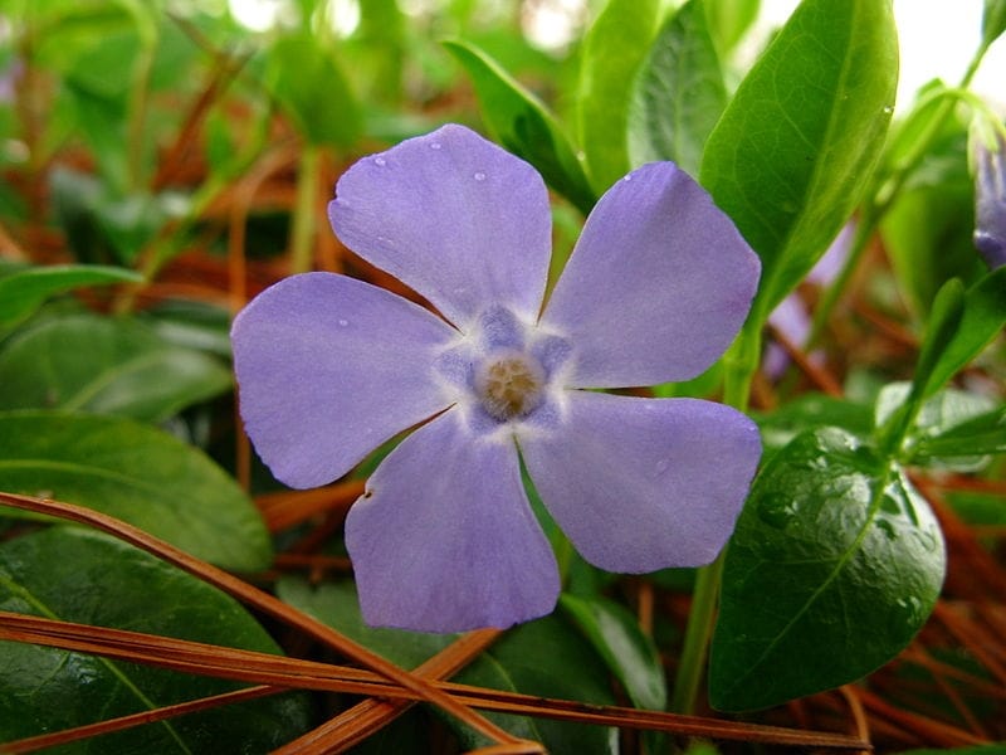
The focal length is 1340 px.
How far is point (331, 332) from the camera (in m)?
0.07
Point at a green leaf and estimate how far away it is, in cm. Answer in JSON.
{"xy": [823, 574], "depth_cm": 7.8}
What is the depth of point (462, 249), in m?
0.08
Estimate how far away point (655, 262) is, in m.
0.07
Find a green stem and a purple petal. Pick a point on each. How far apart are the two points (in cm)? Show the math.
Green stem: at (712, 571), depth ≈ 8.7 cm
Purple petal: at (645, 477), depth ≈ 7.4 cm
Offset across the image ≈ 0.9 cm
Depth offset = 8.7 - 7.4 = 1.3 cm
Total distance = sqrt(offset across the image^2 + depth offset^2) = sqrt(0.9^2 + 1.3^2) = 1.6 cm
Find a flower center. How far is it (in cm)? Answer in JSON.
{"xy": [509, 384], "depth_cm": 8.2}
